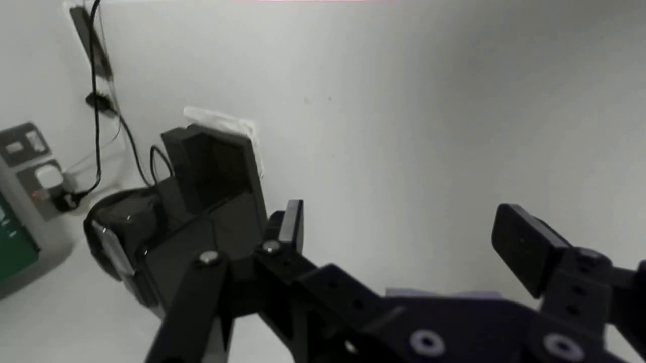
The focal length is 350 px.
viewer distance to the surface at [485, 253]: 39.2 centimeters.
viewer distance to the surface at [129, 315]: 84.6 centimeters.
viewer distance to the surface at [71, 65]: 87.1 centimeters.
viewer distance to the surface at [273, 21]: 43.5 centimeters.
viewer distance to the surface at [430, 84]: 34.8 centimeters.
